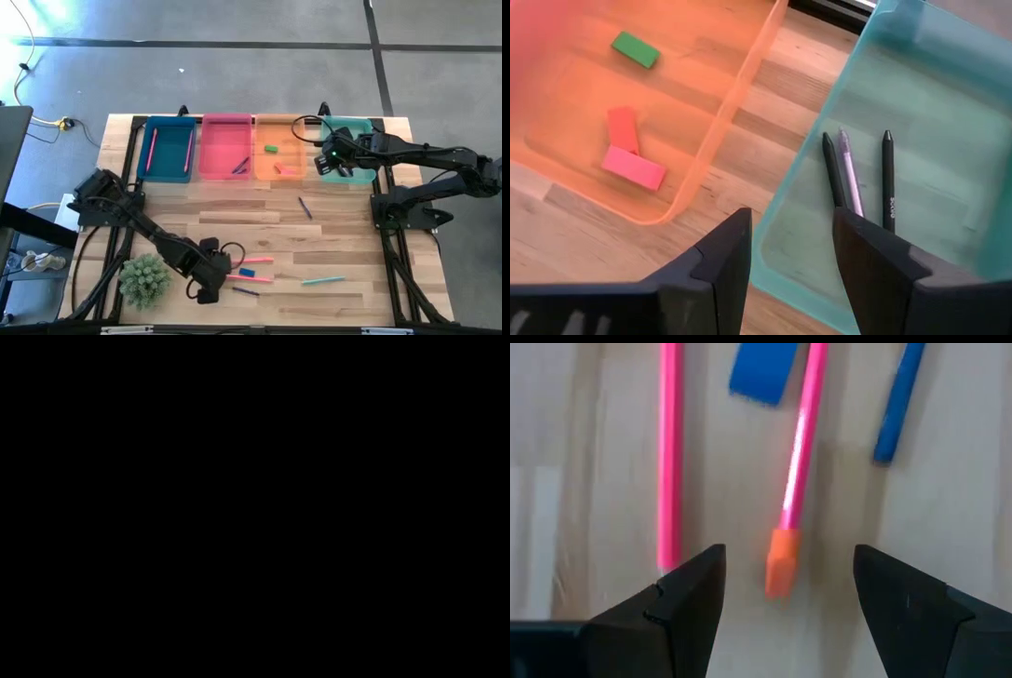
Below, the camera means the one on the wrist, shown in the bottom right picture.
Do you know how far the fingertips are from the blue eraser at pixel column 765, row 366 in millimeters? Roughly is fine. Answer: The gap is 75 millimetres.
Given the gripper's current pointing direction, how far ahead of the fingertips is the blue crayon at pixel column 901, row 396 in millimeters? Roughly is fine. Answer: 39 millimetres from the fingertips.
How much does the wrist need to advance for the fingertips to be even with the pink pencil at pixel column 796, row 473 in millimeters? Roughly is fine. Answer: Around 22 millimetres to go.
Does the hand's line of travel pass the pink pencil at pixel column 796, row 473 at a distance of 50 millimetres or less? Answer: yep
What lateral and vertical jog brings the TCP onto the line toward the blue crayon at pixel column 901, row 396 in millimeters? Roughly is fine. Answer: Just 44 millimetres right and 54 millimetres up.
